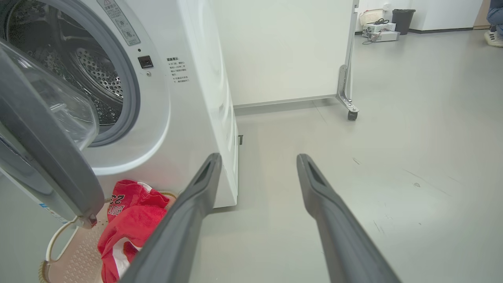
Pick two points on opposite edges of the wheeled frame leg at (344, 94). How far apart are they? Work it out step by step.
Actual size ~ 24.3 cm
Edge pixels: (339, 73), (352, 120)
Apparent size = sqrt((352 - 339)**2 + (120 - 73)**2) = 49 px
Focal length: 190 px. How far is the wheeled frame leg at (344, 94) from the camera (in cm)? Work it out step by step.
Distance from the camera = focal length * actual size / apparent size = 190 * 24.3 / 49 = 94.2 cm
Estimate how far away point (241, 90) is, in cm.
96.3
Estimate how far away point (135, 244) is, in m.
0.399
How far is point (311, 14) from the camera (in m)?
0.784
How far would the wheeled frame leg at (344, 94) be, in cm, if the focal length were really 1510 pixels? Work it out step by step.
Distance from the camera = focal length * actual size / apparent size = 1510 * 24.3 / 49 = 748.8 cm
